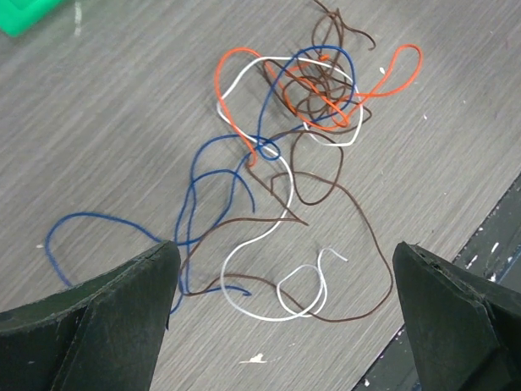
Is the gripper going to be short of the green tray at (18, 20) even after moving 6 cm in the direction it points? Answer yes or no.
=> yes
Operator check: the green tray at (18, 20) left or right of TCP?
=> left
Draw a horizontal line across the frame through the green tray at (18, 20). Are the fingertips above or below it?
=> below
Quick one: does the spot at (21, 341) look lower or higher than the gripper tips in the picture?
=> lower
